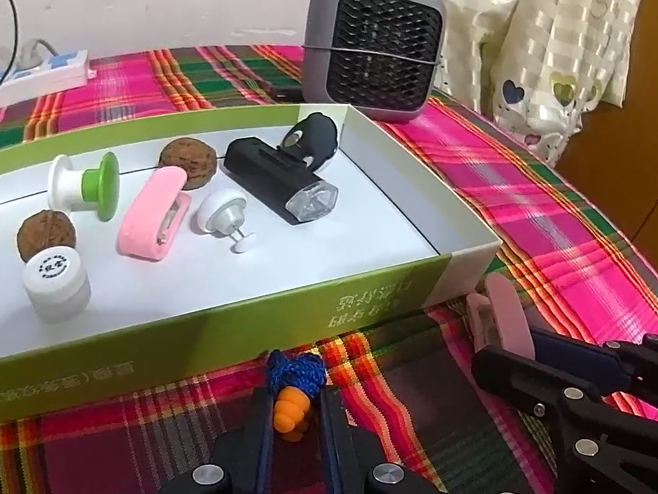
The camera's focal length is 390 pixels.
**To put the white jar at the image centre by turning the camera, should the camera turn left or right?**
left

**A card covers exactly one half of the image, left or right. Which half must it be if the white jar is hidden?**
left

